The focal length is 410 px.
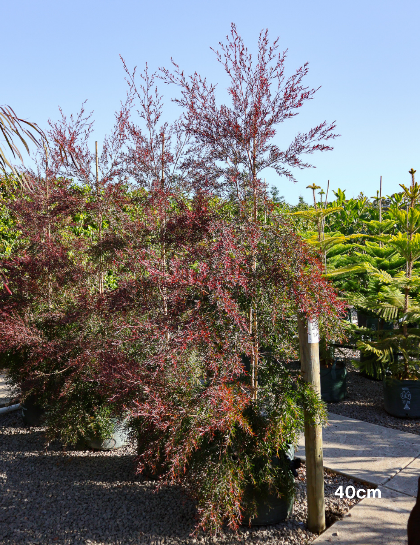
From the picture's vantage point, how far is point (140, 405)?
7.91 ft

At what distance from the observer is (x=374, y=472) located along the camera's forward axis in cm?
322

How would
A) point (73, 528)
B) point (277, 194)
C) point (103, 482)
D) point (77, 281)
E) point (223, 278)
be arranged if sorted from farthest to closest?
point (277, 194)
point (77, 281)
point (103, 482)
point (73, 528)
point (223, 278)

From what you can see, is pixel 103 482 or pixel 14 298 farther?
pixel 14 298

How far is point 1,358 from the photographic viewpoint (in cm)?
435

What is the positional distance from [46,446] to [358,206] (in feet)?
28.3

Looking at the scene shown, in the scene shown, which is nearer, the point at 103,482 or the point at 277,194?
the point at 103,482

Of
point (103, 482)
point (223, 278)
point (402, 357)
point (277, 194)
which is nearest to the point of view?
point (223, 278)

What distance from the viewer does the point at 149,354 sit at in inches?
120

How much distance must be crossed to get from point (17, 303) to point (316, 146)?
323 centimetres

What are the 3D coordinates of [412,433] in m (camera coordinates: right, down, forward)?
(1.99, 1.58, 4.00)

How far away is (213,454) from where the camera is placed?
244cm

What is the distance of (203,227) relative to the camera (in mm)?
2693

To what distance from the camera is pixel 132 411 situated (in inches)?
101

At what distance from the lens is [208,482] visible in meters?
2.28

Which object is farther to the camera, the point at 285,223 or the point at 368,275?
the point at 368,275

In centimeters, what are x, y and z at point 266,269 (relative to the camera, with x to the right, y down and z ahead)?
(34, -2, 245)

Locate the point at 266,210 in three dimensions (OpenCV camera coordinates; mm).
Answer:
(376, -409, 2676)

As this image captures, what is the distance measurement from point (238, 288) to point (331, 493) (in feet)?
5.80

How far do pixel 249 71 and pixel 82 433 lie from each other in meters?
3.19

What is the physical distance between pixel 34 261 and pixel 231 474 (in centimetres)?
281

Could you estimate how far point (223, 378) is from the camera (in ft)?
7.48

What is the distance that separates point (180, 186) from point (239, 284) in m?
1.53
